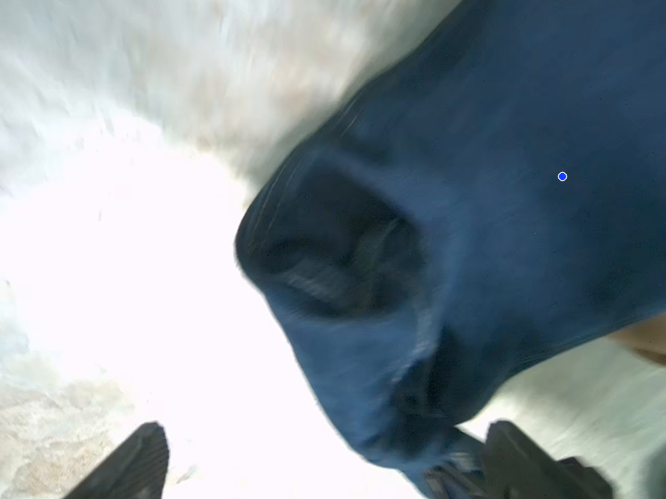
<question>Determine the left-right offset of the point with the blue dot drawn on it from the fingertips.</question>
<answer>13.2 centimeters right</answer>
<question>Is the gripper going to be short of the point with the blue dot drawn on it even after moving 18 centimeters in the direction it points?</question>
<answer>no</answer>
